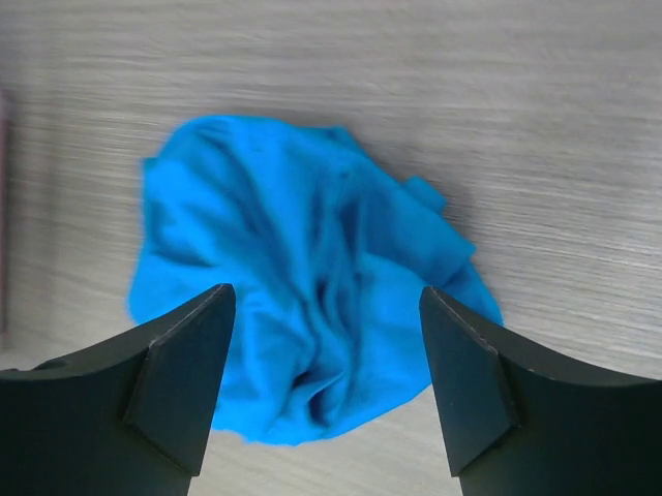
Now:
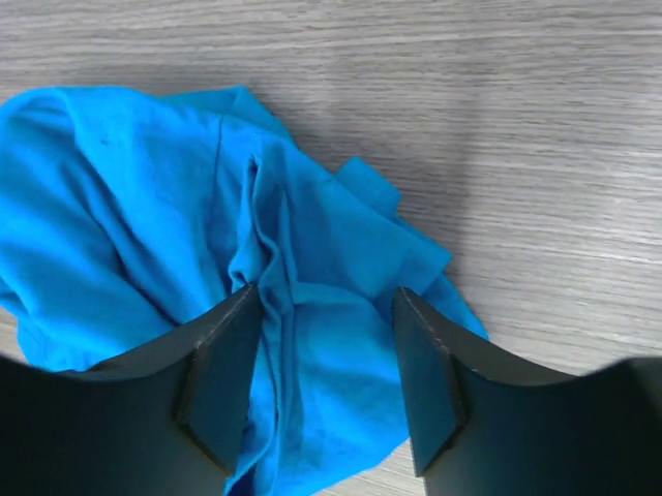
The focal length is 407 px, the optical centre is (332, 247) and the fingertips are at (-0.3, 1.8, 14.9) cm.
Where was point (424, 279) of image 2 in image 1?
[455, 264]
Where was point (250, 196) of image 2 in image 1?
[340, 196]
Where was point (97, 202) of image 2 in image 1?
[243, 188]
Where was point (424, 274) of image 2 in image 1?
[456, 261]
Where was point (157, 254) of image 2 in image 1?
[277, 224]
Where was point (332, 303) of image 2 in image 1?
[388, 271]
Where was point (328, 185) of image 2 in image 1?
[396, 192]
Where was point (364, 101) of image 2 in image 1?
[423, 143]
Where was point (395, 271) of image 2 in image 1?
[436, 256]
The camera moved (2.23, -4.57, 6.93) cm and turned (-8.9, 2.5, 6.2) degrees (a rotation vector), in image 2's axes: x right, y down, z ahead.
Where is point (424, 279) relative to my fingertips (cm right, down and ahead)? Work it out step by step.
Match in image 1: (455, 264)
Lens distortion: small
Without the rotation = (455, 264) rotated by (8.9, -2.5, -6.2) degrees = (434, 188)
Shift in y = 188 - 279 = -91 px
Pixels from centre = 188 - 247 = -59 px
Depth = (focal length × move down - pixels from centre × move ahead) / shift = (407 × (-4.57) - (-59) × 6.93) / (-91) = (-1859.99 - (-408.87)) / (-91) = -1451.12 / (-91) = 15.9 cm
Right of the camera = (x - centre x) × depth / focal length = (424 - 332) × 15.9 / 407 = 3.6 cm
Down from the camera = (y - centre y) × depth / focal length = (279 - 247) × 15.9 / 407 = 1.3 cm
Offset = (right, down, depth) - fingertips = (3.6, 1.3, 15.9) - (-0.3, 1.8, 14.9) = (3.9, -0.5, 1.0) cm
Would closing now pinch that exact spot? maybe
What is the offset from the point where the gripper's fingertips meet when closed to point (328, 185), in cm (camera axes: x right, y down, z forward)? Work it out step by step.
Match in image 1: (396, 192)
Lens distortion: small
Without the rotation = (396, 192) rotated by (8.9, -2.5, -6.2) degrees = (370, 120)
Shift in y = 120 - 185 = -65 px
Pixels from centre = 120 - 247 = -127 px
Depth = (focal length × move down - pixels from centre × move ahead) / shift = (407 × (-4.57) - (-127) × 6.93) / (-65) = (-1859.99 - (-880.11)) / (-65) = -979.88 / (-65) = 15.1 cm
Right of the camera = (x - centre x) × depth / focal length = (328 - 332) × 15.1 / 407 = -0.1 cm
Down from the camera = (y - centre y) × depth / focal length = (185 - 247) × 15.1 / 407 = -2.3 cm
Offset = (right, down, depth) - fingertips = (-0.1, -2.3, 15.1) - (-0.3, 1.8, 14.9) = (0.2, -4.1, 0.2) cm
Would closing now pinch that exact spot? no
